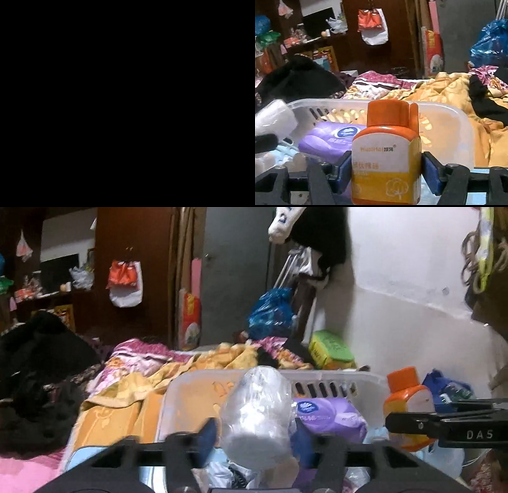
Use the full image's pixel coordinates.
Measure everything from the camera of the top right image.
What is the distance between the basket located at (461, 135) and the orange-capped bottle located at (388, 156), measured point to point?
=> 109 mm
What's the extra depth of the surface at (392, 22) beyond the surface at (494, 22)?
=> 882 mm
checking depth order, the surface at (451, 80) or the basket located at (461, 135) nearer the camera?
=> The basket located at (461, 135)
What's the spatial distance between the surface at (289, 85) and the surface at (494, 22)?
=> 1605 mm
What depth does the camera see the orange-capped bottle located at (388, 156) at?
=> 116 mm
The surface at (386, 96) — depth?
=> 1176 mm
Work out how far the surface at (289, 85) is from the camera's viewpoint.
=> 1253 mm
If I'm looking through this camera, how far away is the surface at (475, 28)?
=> 2218 mm
